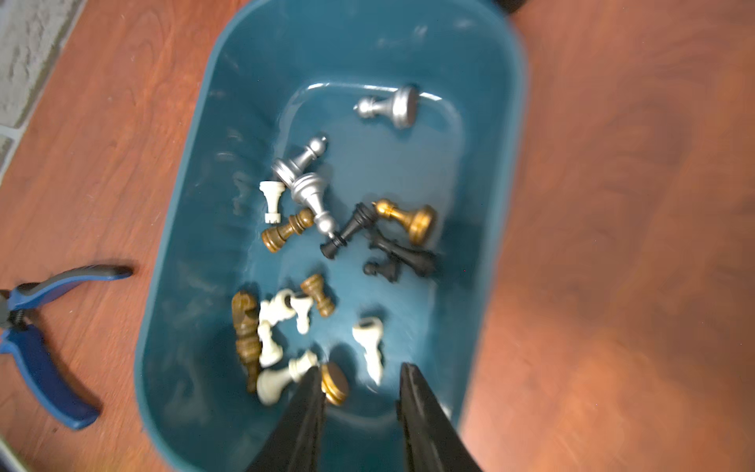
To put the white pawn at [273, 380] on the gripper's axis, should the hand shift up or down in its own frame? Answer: down
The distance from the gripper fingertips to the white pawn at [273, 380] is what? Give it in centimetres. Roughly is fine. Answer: 11
